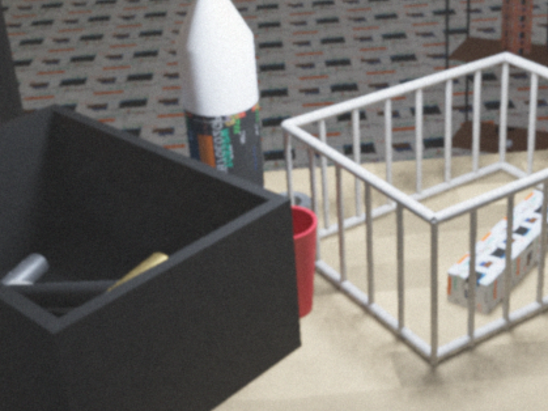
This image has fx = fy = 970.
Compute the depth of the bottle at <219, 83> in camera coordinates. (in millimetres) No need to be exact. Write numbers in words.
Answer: One thousand ninety-five millimetres.
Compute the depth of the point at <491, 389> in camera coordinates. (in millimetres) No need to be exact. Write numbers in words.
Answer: Nine hundred four millimetres.
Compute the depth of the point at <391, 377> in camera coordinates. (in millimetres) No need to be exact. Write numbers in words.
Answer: Nine hundred thirty millimetres.
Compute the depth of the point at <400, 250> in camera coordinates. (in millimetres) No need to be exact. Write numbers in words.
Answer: Nine hundred twenty-nine millimetres.
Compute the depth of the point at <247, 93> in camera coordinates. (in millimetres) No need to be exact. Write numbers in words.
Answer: One thousand one hundred nineteen millimetres.
